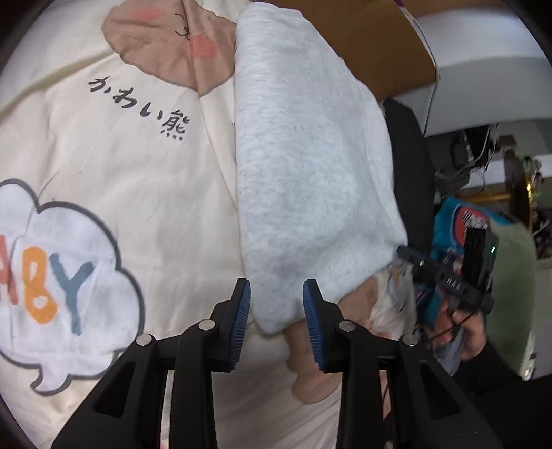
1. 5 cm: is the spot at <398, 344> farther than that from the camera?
yes
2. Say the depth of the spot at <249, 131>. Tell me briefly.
Looking through the camera, the spot at <249, 131> is about 14.7 cm away.
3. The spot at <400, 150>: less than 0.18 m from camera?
no
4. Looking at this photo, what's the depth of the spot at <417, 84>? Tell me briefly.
The camera is separated from the spot at <417, 84> by 32.1 cm.
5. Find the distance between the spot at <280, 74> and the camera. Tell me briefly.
The spot at <280, 74> appears at a camera distance of 15.6 cm.
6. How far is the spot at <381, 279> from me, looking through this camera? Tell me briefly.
The depth of the spot at <381, 279> is 33.1 cm.
